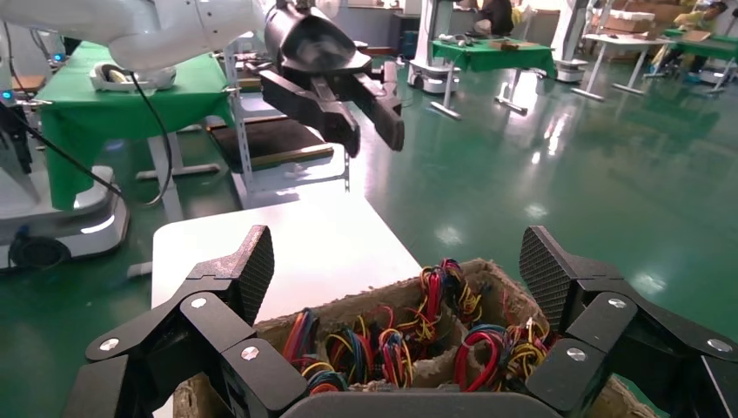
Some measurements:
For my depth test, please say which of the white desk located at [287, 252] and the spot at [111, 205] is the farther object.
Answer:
The spot at [111, 205] is deeper.
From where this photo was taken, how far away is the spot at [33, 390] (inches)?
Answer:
That's 48.5 in.
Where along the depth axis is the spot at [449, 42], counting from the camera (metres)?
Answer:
Estimated at 3.955 m.
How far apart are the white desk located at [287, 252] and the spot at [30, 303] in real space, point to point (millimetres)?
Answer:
It comes to 1347 mm.
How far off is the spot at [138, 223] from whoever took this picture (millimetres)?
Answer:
It's 2000 mm away.
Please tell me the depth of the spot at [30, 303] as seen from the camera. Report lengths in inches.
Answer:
I'd say 60.3 in.
